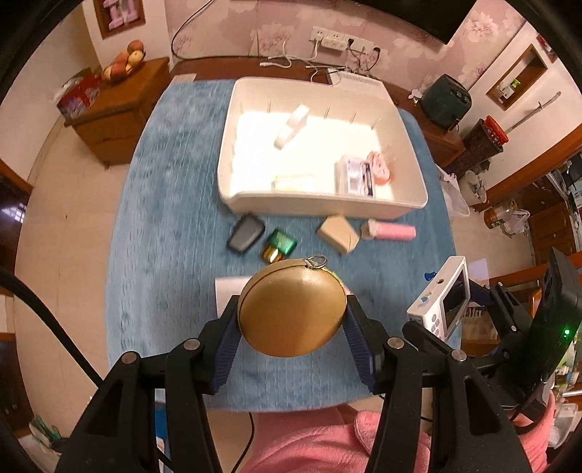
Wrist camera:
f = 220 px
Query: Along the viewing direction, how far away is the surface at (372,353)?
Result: about 6.7 centimetres
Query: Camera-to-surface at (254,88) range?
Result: about 33.5 centimetres
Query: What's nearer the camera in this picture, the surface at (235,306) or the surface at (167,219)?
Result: the surface at (235,306)
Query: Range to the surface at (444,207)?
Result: about 41.2 centimetres
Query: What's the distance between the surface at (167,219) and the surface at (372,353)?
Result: about 34.2 centimetres
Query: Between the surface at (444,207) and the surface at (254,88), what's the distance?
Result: about 46.5 centimetres
